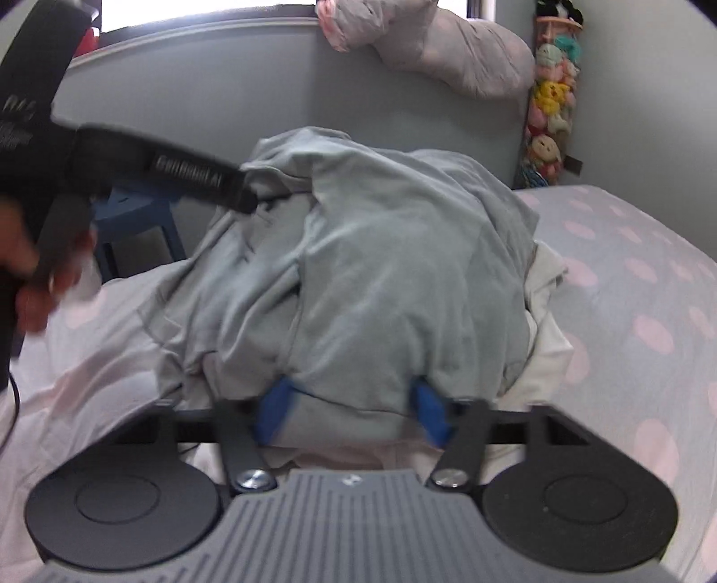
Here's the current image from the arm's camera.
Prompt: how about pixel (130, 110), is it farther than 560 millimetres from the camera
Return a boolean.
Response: True

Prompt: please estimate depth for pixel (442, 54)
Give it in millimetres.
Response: 991 millimetres.

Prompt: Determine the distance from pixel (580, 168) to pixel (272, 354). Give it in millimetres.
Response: 2016 millimetres.

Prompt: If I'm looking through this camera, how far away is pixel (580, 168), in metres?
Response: 1.471 metres.

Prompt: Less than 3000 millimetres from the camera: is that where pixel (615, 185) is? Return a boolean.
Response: True

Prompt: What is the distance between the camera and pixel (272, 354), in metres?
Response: 0.147 metres.

